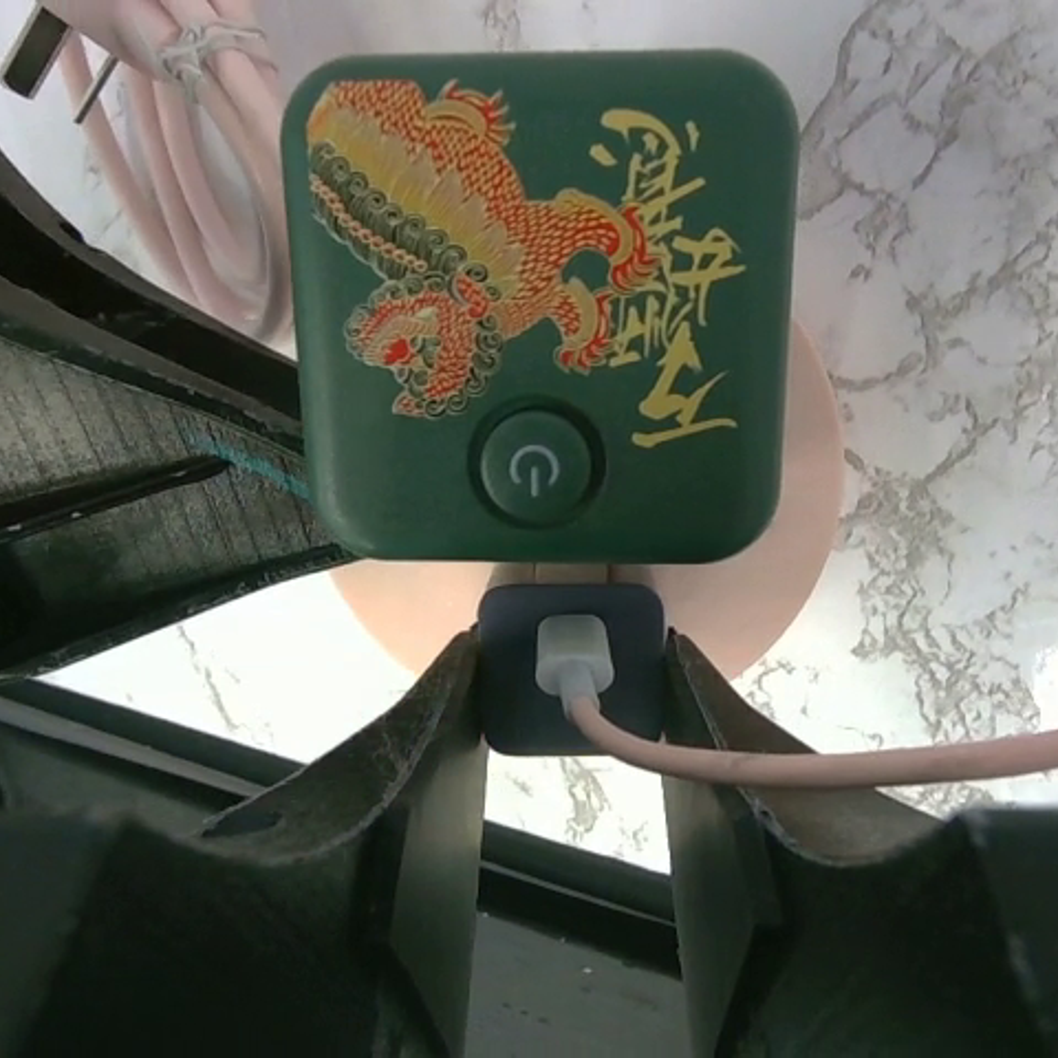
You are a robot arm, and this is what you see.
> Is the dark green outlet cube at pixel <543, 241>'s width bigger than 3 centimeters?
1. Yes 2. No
1.
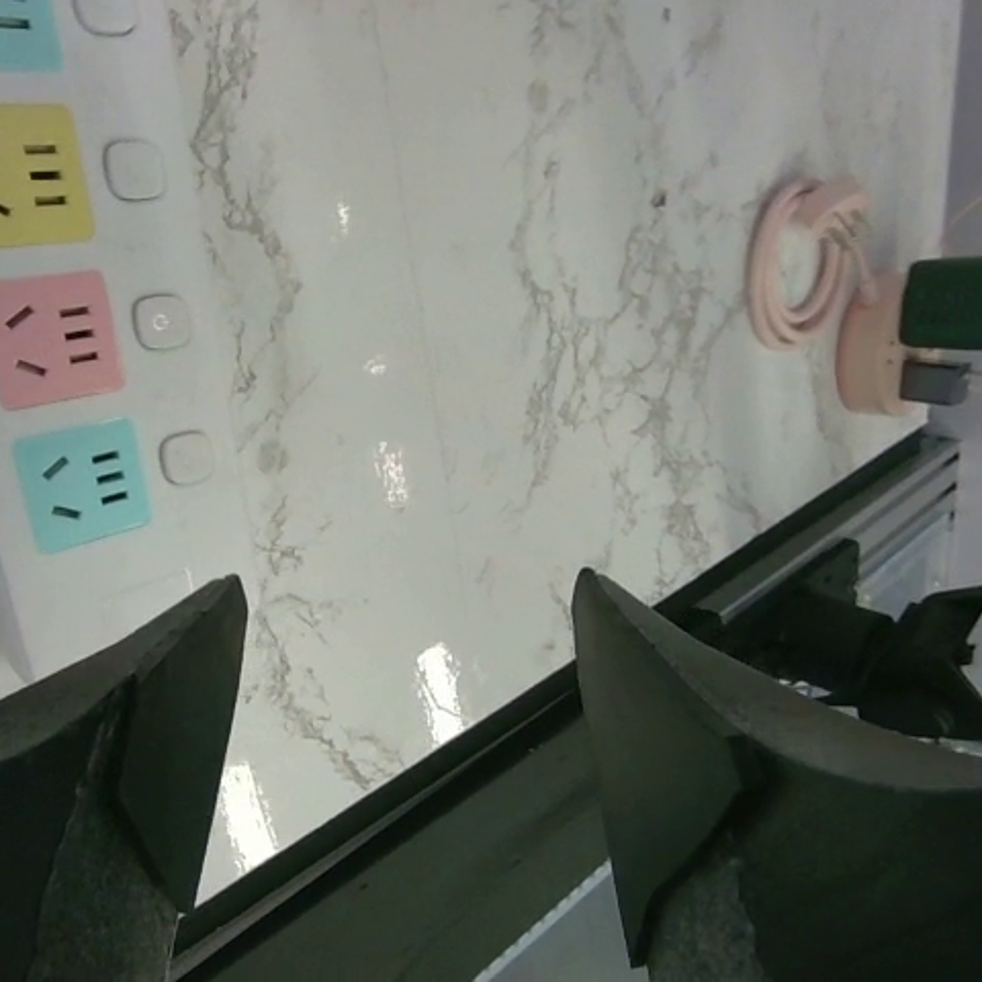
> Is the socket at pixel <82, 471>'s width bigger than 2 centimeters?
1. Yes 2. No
1.
